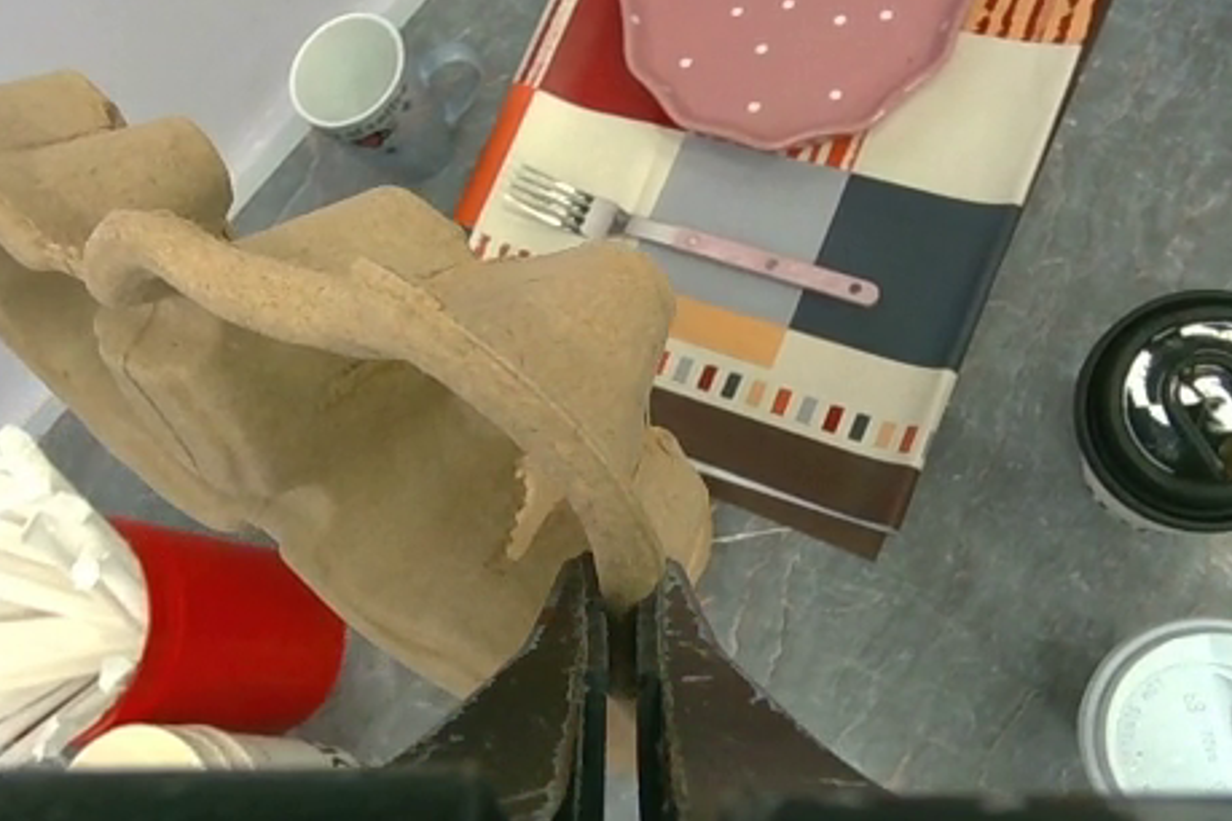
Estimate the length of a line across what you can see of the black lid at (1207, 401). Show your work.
Actual size: about 8.8 cm
Edges: (1207, 291), (1207, 532)
Size in the image = 532 - 291 = 241 px
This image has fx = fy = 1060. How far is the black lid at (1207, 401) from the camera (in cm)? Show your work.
Distance = focal length * actual size / size in the image = 1060 * 8.8 / 241 = 38.7 cm
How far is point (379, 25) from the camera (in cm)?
56.4
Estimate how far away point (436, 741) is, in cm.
8.6
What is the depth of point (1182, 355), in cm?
37.5
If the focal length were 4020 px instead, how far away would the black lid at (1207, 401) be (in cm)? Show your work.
Distance = focal length * actual size / size in the image = 4020 * 8.8 / 241 = 146.8 cm
